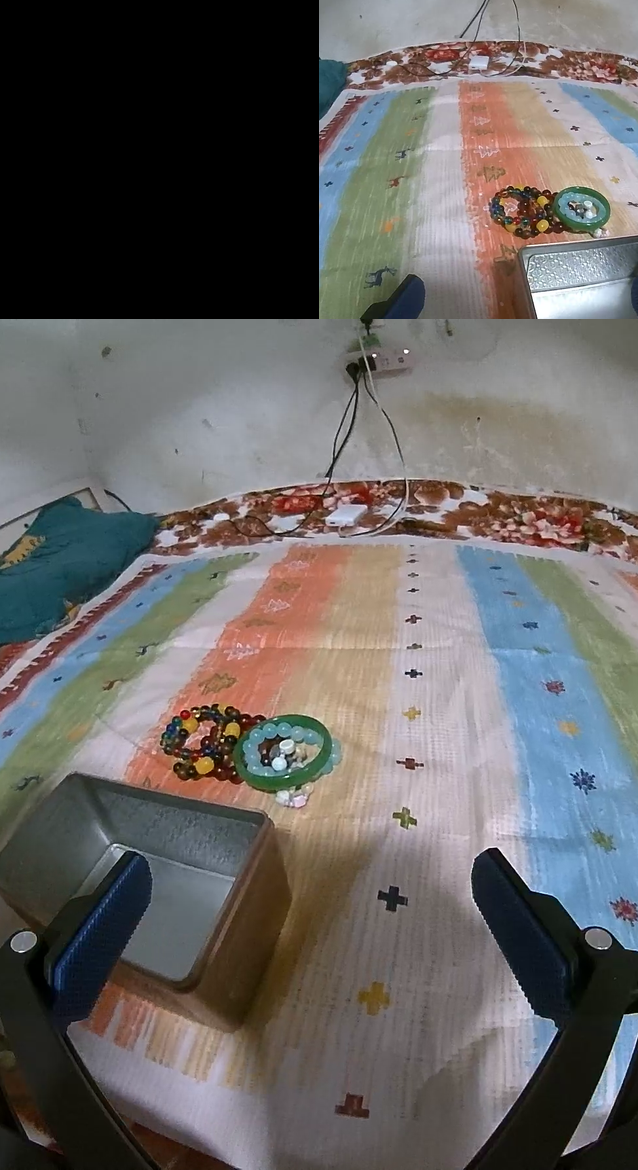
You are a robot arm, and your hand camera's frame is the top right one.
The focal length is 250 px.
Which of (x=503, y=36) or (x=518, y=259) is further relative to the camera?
(x=503, y=36)

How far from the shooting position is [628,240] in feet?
0.588

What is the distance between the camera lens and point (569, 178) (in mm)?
358

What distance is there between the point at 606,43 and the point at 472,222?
1161 mm

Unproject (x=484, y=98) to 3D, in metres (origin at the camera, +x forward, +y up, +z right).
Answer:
(0.643, 0.157, 0.011)

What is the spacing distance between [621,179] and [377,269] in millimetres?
365

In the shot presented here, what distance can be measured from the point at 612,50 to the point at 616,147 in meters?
0.892

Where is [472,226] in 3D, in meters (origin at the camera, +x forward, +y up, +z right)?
(0.284, -0.075, -0.008)

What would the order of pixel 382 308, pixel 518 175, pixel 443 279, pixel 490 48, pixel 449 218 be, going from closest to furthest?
pixel 382 308, pixel 443 279, pixel 449 218, pixel 518 175, pixel 490 48

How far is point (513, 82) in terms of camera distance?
760 millimetres

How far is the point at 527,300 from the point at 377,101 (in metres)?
0.678

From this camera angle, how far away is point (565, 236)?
269 millimetres

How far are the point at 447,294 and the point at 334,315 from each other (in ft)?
0.392

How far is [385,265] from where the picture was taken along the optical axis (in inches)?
9.22

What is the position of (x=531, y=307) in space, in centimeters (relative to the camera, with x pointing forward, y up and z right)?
(12.9, -8.7, 2.9)

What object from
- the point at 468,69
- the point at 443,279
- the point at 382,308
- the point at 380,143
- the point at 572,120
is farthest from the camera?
the point at 468,69

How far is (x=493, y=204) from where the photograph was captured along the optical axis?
0.304 meters

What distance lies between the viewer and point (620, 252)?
0.607ft

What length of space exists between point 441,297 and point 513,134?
335 millimetres

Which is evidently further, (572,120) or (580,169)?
(572,120)

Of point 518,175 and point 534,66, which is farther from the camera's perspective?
point 534,66

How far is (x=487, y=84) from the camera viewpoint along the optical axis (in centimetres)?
73.7

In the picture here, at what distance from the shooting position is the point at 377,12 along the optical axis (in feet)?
3.037
